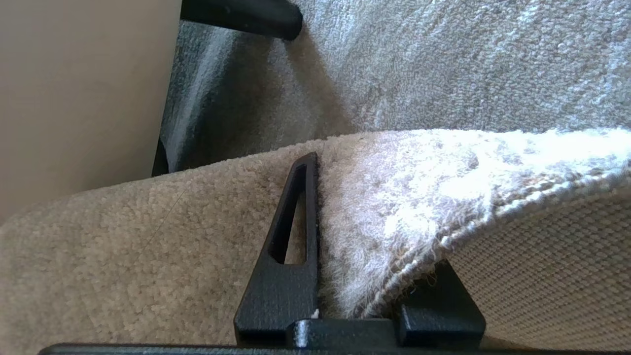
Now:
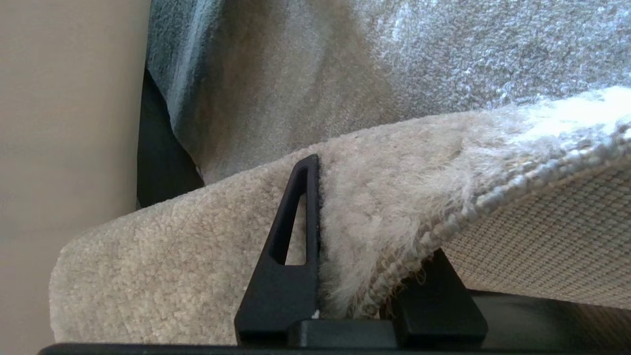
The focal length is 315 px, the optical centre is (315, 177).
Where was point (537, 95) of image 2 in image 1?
hidden
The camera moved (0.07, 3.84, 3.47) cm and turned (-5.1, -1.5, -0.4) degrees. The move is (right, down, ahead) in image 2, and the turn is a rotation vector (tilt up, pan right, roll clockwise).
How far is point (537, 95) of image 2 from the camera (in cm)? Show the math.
Same point in image 1: hidden, so can't triangulate
Depth by eye ~ 18.4 cm
